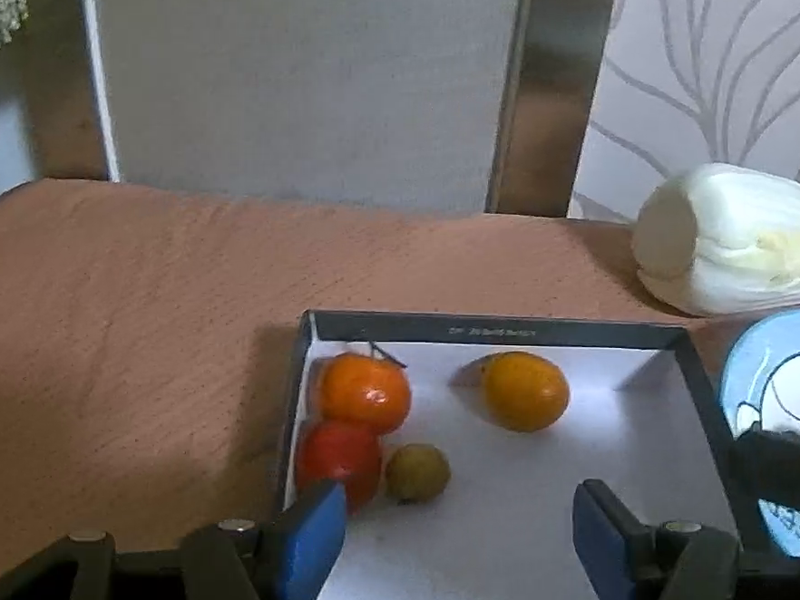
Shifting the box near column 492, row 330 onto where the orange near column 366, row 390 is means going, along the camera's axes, 4.9 centimeters to the left, 2.3 centimeters down and 2.8 centimeters back.
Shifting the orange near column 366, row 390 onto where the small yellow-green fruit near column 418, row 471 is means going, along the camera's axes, 2.0 centimeters to the right, 2.9 centimeters down and 1.0 centimeters back.
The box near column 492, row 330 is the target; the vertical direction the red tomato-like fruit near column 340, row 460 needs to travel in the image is up.
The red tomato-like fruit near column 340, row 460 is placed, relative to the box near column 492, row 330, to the left in this shot.
